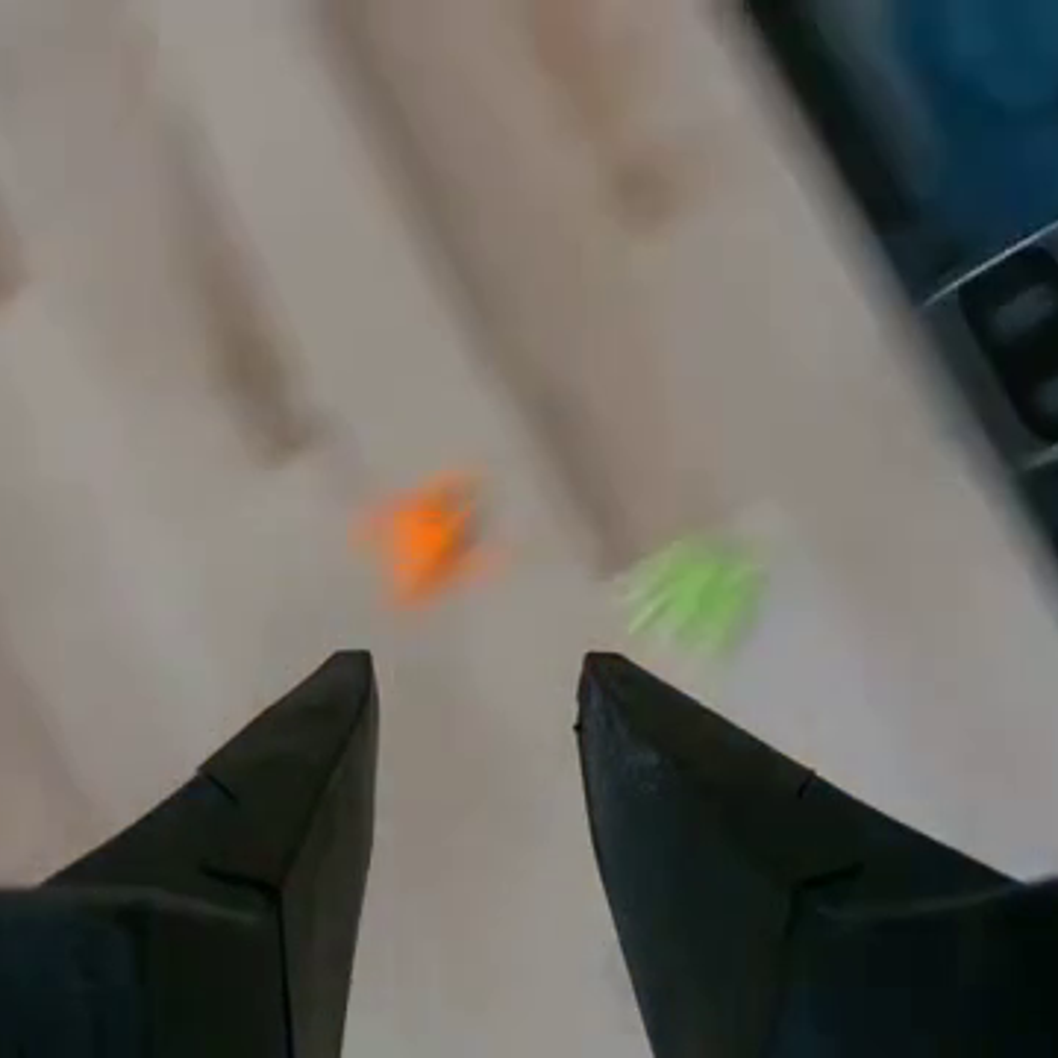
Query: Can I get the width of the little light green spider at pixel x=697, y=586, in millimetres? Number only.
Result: 29
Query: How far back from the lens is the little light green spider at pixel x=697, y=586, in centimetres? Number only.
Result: 21.7
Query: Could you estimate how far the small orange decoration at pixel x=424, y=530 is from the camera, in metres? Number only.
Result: 0.217
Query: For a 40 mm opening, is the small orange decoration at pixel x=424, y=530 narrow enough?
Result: Yep.
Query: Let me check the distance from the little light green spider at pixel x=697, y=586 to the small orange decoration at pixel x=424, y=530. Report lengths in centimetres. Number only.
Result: 6.3
